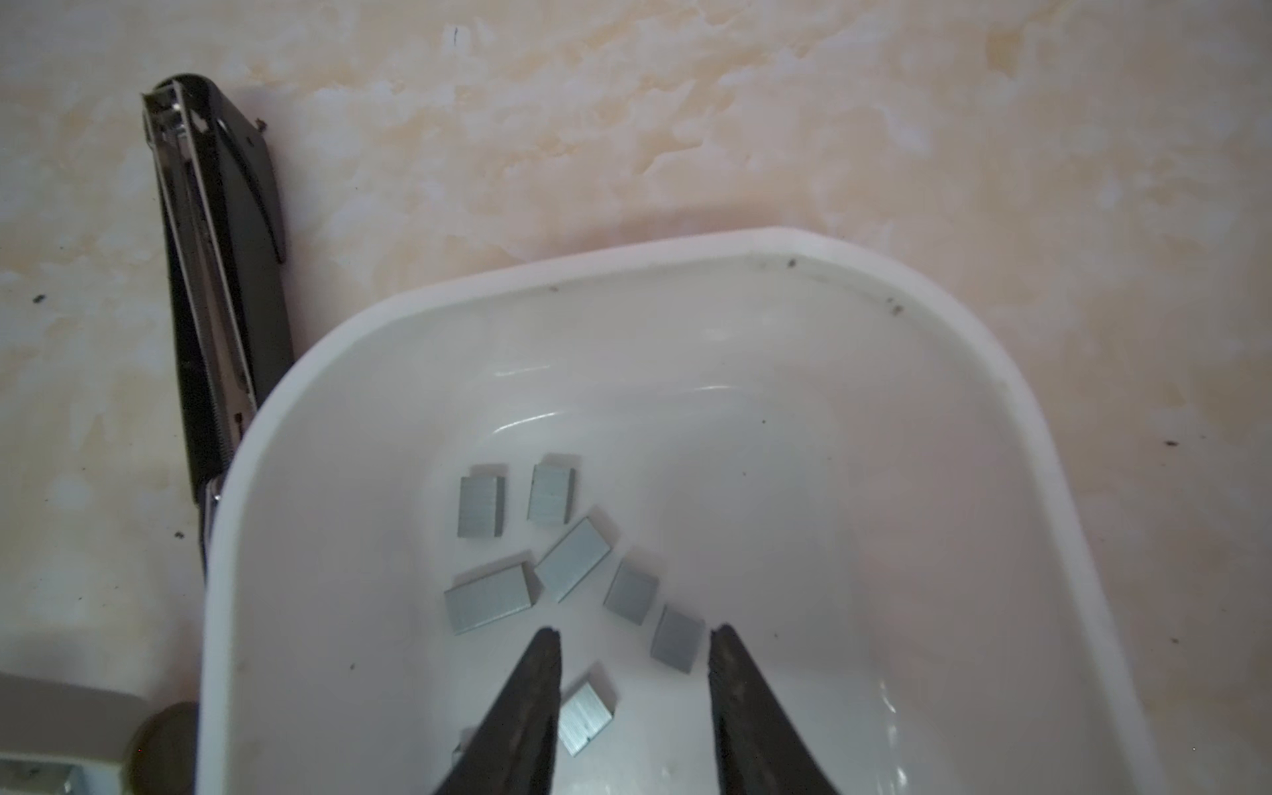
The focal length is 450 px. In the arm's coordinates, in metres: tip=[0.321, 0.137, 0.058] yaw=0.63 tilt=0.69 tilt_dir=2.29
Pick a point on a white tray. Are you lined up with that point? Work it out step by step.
White tray: pixel (619, 258)
Where the gripper would land, going straight down: (638, 603)
Error right in the picture ≈ 0.000 m
Error up in the picture ≈ 0.076 m
Picture right, in the arm's axes = (cos(yaw), sin(yaw)) = (cos(0.63), sin(0.63)) = (0.808, 0.589)
Picture up, in the arm's axes = (-sin(yaw), cos(yaw)) = (-0.589, 0.808)
Move = error right * picture right + error up * picture up = 0.000 * (0.808, 0.589) + 0.076 * (-0.589, 0.808) = (-0.045, 0.061) m
New position = tip + move = (0.321, 0.137) + (-0.045, 0.061) = (0.276, 0.198) m
Length of the move = sqrt((-0.045)^2 + 0.061^2) = 0.076 m
Lined up (within 0.02 m)? 0.076 >= 0.02, so no
